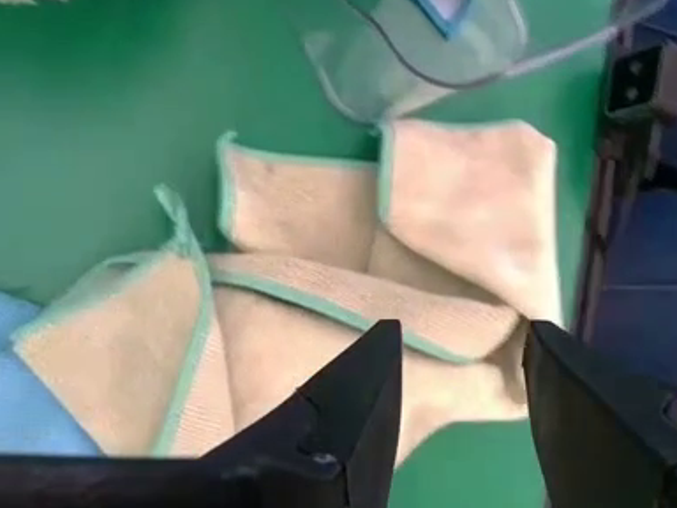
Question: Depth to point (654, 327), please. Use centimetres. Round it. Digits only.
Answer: 51

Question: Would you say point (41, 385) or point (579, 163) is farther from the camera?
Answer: point (579, 163)

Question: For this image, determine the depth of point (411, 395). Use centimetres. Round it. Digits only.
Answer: 28

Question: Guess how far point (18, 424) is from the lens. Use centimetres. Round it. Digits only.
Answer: 26

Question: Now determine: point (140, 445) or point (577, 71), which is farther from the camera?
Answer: point (577, 71)

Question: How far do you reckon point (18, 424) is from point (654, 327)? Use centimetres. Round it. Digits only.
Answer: 50

